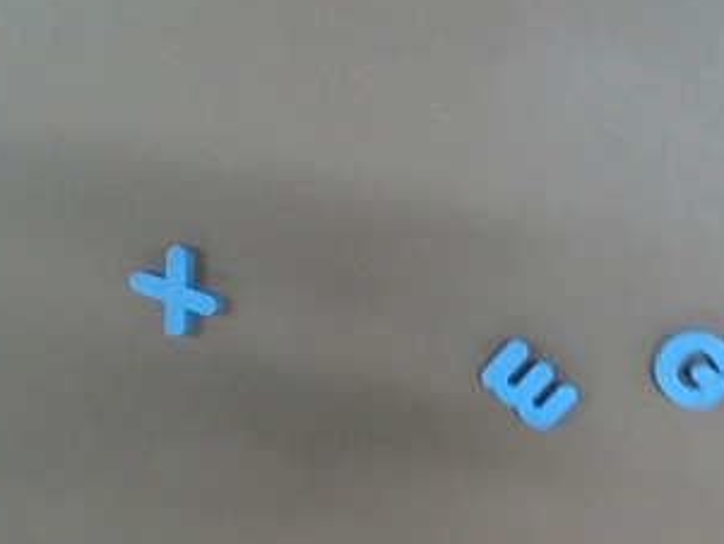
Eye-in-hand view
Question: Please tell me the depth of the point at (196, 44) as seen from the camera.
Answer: 15.4 in

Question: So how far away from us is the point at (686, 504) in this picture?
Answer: 14.5 in

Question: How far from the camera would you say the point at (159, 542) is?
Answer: 16.8 in

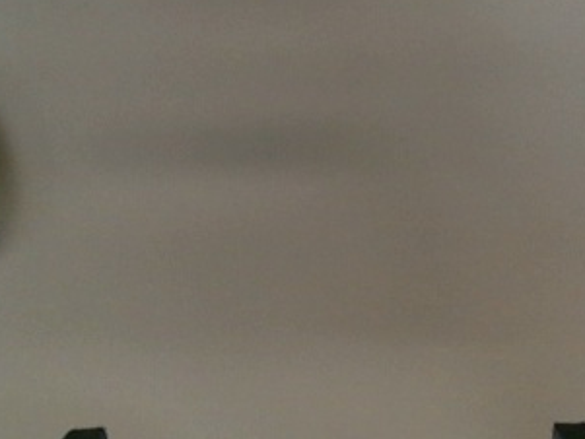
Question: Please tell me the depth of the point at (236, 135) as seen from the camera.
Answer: 21.8 in

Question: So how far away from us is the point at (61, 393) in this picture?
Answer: 27.7 in

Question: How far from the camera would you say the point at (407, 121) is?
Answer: 20.4 in

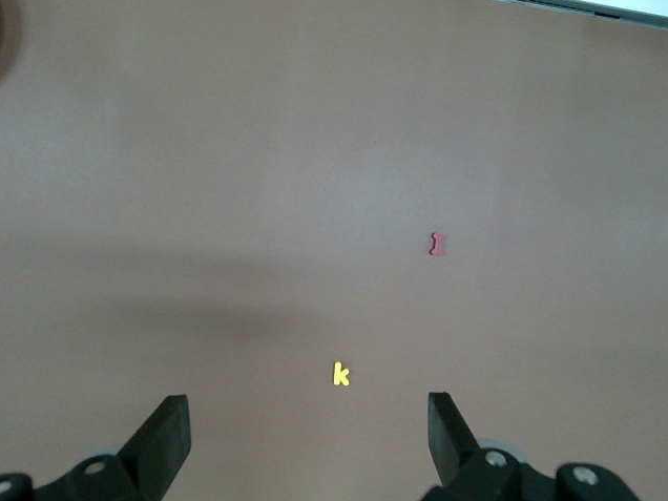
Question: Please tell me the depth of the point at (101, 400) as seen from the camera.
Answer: 22.4 in

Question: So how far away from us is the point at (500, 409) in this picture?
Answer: 23.5 in

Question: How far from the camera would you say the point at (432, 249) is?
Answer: 22.6 in

